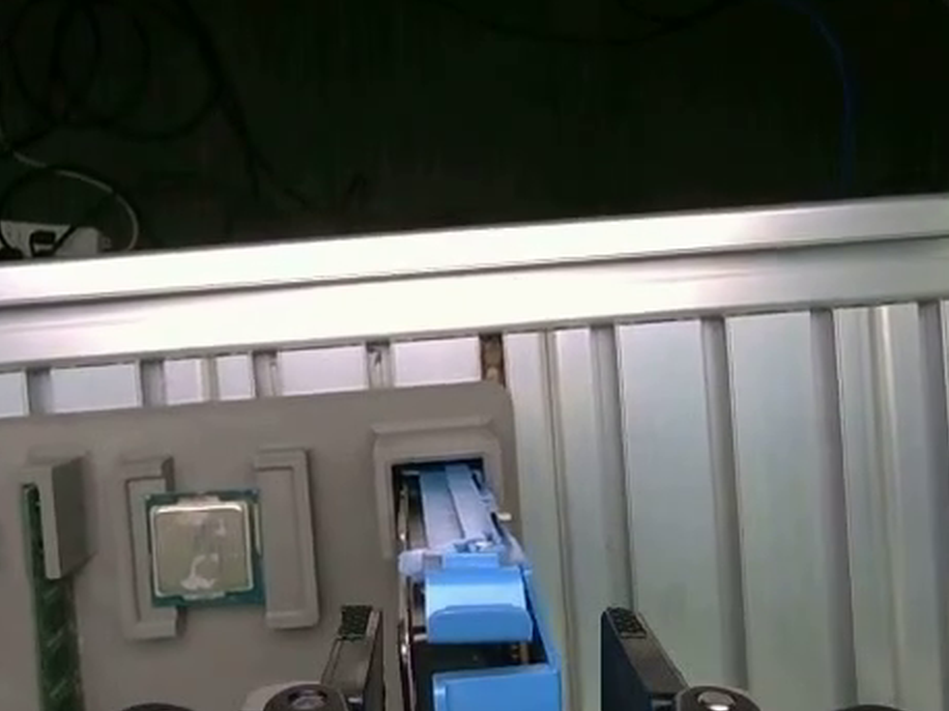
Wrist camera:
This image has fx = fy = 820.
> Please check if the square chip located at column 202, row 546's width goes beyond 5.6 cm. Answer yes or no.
No
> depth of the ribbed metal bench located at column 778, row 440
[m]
0.293 m
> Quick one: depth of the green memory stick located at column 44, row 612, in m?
0.258 m
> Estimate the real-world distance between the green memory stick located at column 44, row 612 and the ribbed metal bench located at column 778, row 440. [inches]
10.0 in
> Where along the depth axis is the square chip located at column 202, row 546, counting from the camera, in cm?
26.8 cm
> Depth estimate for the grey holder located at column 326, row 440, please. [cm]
28.1 cm
